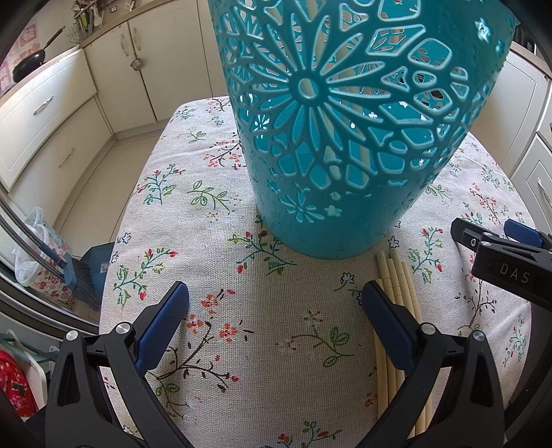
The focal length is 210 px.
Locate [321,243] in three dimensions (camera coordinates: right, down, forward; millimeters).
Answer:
(24, 10, 111)

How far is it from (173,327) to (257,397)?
0.055 metres

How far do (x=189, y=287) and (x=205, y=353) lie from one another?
4.1cm

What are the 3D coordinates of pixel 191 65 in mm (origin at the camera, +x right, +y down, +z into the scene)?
(-393, -753, 735)

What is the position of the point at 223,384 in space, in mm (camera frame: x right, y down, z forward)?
(-27, 83, 85)

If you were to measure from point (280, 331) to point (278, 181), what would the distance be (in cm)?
7.7

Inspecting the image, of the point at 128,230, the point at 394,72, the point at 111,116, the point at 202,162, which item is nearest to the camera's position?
the point at 394,72

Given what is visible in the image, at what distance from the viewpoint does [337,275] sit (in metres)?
0.121

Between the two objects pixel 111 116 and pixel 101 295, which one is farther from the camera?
pixel 111 116

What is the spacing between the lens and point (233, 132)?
20.2 cm

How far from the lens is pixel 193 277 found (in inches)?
4.71

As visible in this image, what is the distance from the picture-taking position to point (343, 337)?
100 mm

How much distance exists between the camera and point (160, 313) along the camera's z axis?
77 mm

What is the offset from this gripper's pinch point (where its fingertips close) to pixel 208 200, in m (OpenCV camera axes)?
(-0.050, -0.053, 0.022)

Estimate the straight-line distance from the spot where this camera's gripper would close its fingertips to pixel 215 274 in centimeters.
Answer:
3.7

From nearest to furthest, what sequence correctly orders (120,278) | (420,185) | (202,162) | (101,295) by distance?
(420,185) < (120,278) < (202,162) < (101,295)

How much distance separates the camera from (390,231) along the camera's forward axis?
137mm

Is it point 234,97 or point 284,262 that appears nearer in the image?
point 234,97

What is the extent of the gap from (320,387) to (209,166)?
0.589 feet

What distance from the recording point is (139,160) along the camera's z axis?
89.9 centimetres

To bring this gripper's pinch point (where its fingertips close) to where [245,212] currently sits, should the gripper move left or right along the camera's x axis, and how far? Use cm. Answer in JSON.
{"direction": "left", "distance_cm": 2.0}

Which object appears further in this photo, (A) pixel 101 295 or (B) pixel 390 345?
(A) pixel 101 295

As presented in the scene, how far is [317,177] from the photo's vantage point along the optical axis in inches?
2.82

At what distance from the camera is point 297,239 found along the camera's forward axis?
0.117m

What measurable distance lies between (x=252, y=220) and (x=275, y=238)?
2.1 cm

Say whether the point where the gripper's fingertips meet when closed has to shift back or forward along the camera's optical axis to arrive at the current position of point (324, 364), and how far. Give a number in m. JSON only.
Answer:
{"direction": "back", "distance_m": 0.039}

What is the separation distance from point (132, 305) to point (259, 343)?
0.274 ft
